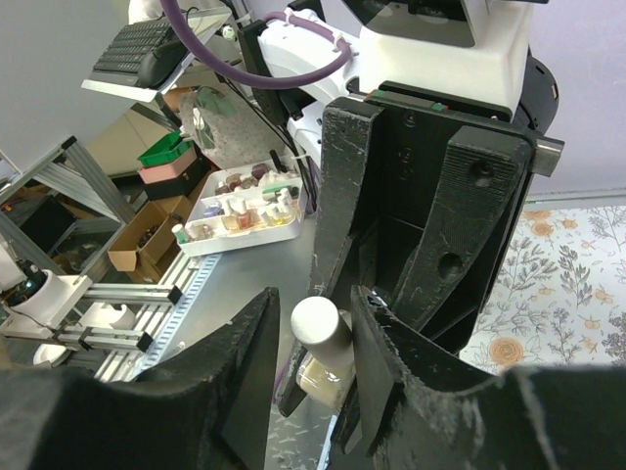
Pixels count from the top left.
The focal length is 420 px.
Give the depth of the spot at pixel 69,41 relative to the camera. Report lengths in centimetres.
Depth: 207.5 centimetres.

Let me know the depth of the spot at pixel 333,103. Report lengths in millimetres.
Depth: 153 millimetres.

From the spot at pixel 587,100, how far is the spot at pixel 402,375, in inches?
approx 27.9 inches

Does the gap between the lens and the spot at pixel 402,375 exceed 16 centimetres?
No.

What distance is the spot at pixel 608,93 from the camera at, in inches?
The spot at pixel 608,93 sits about 23.7 inches away.

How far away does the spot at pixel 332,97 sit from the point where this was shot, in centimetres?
Roughly 35.6 centimetres.

